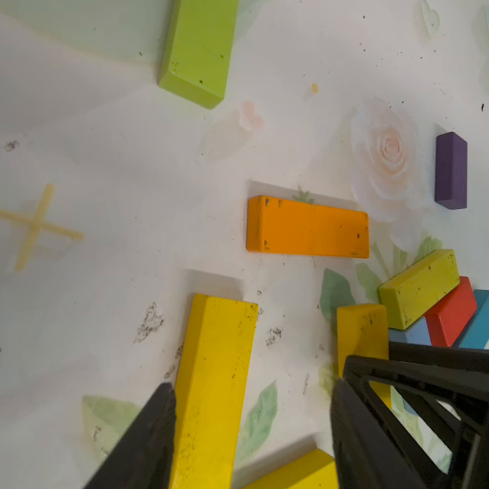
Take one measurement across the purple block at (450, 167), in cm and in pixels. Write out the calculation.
Real span: about 6.6 cm
Opposite edges: (450, 209), (451, 132)
Apparent span = sqrt((451 - 450)^2 + (209 - 132)^2) = 77 px
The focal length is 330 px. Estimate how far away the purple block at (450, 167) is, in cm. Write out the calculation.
Depth = focal length * real span / apparent span = 330 * 6.6 / 77 = 28.3 cm
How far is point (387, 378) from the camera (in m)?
0.172
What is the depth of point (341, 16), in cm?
24.4
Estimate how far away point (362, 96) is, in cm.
24.9
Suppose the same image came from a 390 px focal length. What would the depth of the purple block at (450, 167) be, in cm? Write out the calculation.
Depth = focal length * real span / apparent span = 390 * 6.6 / 77 = 33.4 cm
